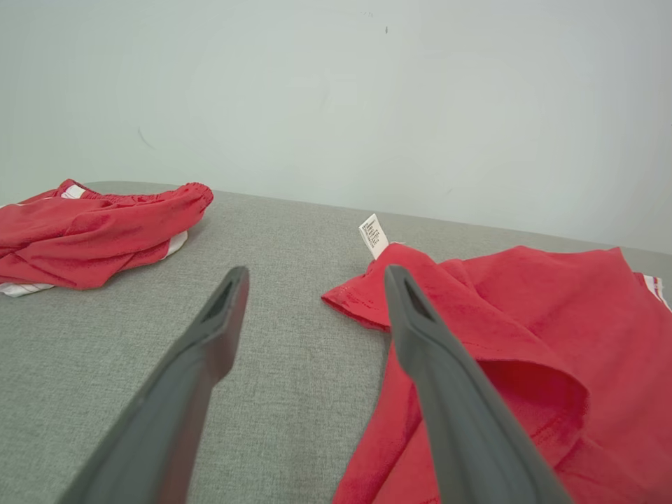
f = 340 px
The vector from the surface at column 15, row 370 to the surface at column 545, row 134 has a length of seventy-four centimetres.
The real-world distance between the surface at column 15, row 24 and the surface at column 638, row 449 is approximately eighty-five centimetres.
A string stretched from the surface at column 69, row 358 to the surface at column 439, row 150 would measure fifty-eight centimetres.
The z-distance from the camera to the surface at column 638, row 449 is nineteen centimetres.
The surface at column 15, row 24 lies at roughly forty-six centimetres from the camera.
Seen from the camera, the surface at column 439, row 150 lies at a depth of sixty centimetres.
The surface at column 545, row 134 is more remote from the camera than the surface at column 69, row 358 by forty centimetres.
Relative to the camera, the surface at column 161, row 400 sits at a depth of six centimetres.
